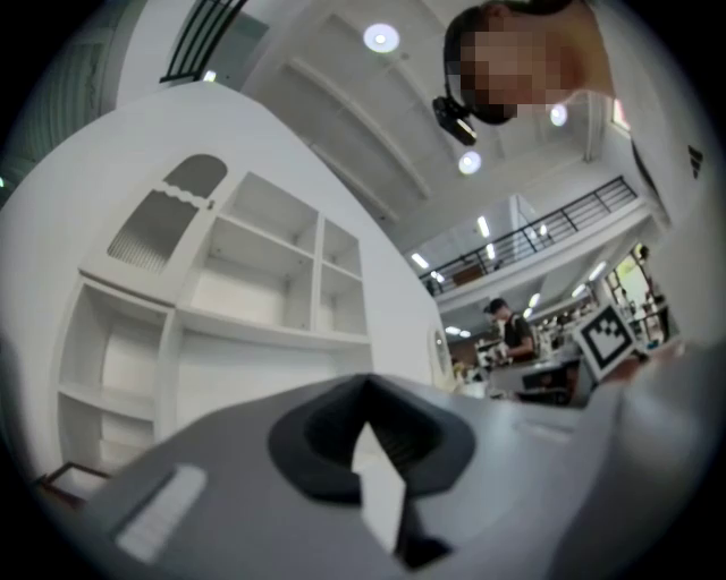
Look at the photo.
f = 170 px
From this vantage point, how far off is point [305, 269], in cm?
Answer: I'd say 69.2 cm.
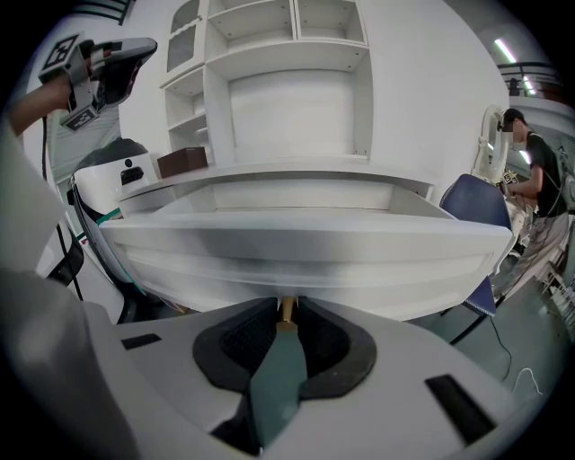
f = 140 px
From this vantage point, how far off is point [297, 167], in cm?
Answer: I'd say 20.4 cm.
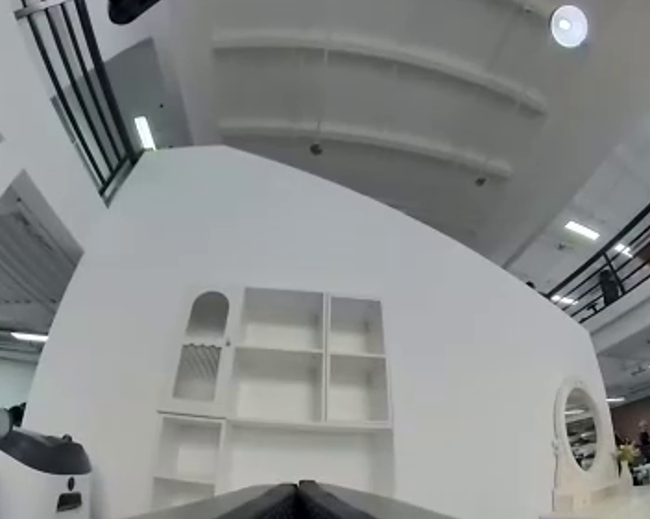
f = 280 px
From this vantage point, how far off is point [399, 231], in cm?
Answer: I'd say 207.7 cm.
